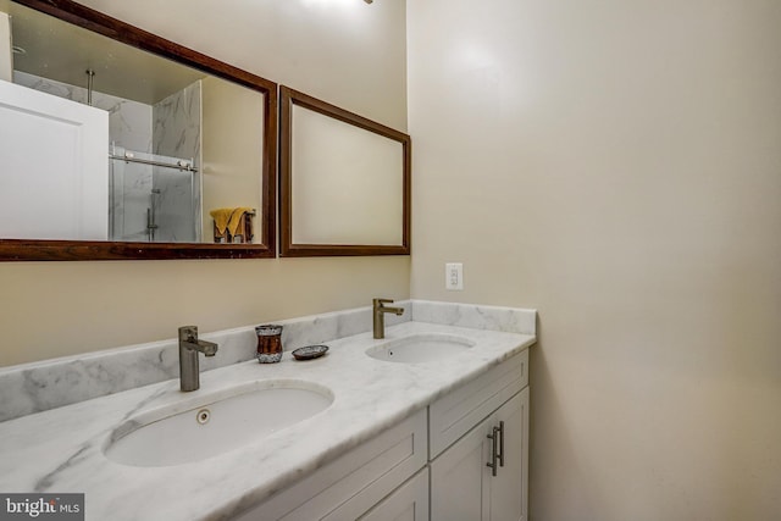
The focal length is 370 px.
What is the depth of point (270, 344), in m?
1.071
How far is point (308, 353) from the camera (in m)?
1.119
